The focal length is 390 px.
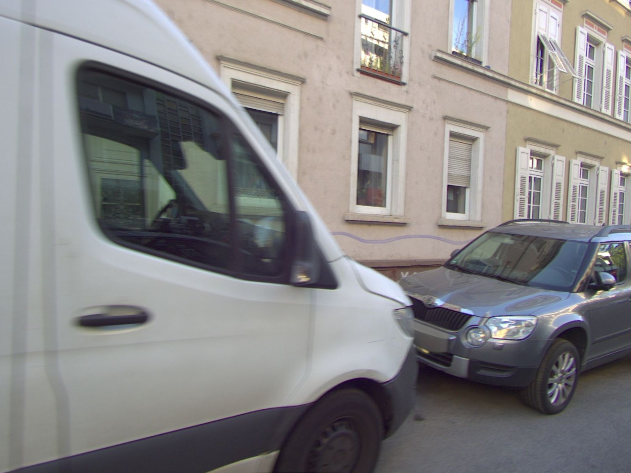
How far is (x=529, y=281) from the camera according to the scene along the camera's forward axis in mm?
3956

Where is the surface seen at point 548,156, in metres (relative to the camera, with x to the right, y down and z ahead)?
(6.20, -2.06, 10.72)

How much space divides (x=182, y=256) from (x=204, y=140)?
46cm

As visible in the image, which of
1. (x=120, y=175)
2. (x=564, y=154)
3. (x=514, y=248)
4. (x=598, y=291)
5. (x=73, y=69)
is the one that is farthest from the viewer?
(x=564, y=154)

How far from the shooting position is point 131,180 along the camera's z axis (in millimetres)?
1441

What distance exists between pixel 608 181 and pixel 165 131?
1478 centimetres

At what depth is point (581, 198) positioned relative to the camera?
478 inches

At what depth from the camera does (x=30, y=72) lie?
1.11 m

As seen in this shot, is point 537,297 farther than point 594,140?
No

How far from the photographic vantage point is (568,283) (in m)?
3.86

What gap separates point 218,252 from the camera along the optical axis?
1663mm

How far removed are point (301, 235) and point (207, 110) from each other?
2.03ft

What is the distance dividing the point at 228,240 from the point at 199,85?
584mm

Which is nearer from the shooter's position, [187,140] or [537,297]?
[187,140]

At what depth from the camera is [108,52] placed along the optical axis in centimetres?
118

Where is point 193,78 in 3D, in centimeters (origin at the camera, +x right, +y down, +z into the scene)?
(-45, -55, 140)

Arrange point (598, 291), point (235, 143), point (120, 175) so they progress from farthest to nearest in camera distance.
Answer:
point (598, 291) > point (235, 143) > point (120, 175)

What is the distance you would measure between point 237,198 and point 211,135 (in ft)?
0.95

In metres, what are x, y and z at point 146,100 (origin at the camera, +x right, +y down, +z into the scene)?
(-0.71, -0.55, 1.59)

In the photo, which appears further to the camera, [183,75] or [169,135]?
[169,135]

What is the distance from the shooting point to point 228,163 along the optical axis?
4.94 feet

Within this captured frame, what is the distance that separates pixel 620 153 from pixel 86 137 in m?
16.0

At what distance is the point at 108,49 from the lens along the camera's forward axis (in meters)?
1.19
